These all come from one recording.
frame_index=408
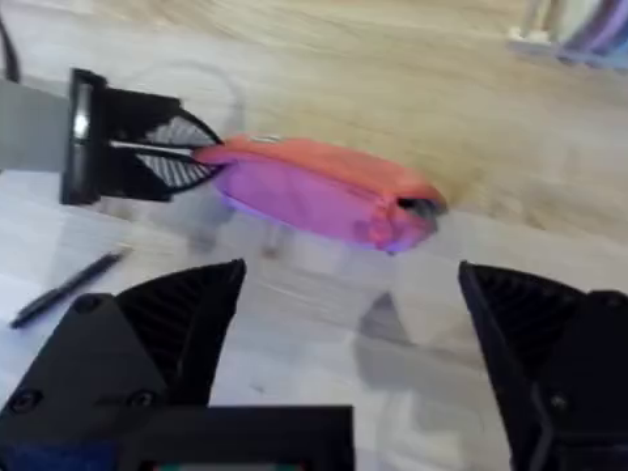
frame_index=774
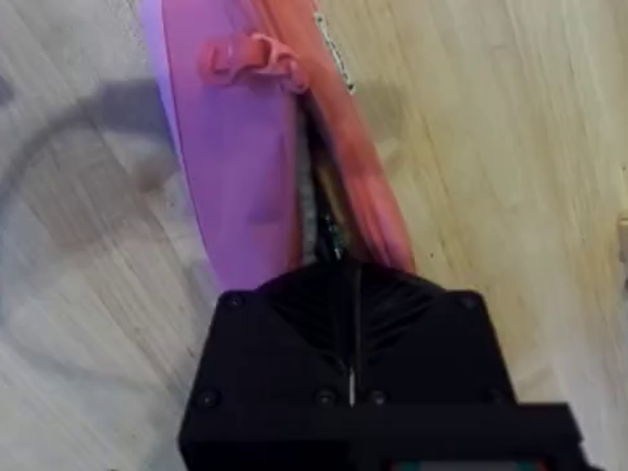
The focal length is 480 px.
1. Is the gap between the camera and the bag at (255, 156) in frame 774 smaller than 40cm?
Yes.
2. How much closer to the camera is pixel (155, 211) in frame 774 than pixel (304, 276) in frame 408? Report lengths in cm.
22cm.
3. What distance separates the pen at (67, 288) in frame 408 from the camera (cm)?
52cm.
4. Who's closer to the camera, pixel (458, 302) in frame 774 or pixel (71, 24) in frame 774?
Pixel (458, 302) in frame 774.
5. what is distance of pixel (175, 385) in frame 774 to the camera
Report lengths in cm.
28cm.
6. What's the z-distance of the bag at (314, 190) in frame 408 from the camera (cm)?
40cm.
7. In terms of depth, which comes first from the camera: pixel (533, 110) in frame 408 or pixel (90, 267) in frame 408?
Pixel (533, 110) in frame 408.
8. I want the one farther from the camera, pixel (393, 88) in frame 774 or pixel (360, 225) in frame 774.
Pixel (393, 88) in frame 774.
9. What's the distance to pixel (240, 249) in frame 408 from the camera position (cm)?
49cm.
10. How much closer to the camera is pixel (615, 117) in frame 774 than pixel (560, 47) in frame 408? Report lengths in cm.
13cm.
